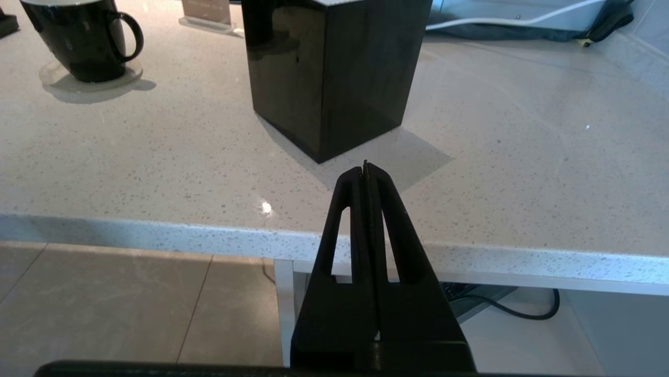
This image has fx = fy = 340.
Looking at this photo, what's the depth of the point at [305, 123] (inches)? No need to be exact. 13 in from the camera.
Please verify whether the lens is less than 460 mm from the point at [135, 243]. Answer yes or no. Yes
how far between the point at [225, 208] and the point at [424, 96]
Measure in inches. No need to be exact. The distance is about 12 in.
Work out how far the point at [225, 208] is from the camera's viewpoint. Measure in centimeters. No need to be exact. Close to 30 cm.
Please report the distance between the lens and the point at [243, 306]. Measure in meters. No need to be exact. It's roughly 1.09 m from the lens.
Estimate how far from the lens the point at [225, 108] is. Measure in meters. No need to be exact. It's 0.41 m away.
